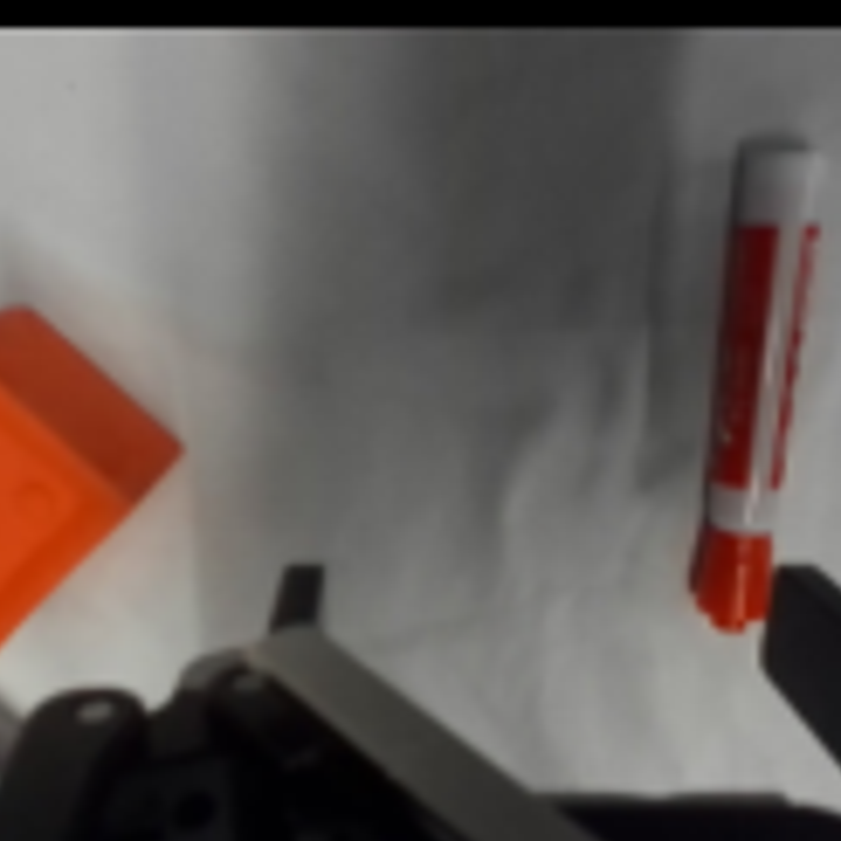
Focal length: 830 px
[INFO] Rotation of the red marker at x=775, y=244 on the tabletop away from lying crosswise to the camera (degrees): 89
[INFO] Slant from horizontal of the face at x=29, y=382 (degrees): 88
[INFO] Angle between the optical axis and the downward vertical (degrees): 11
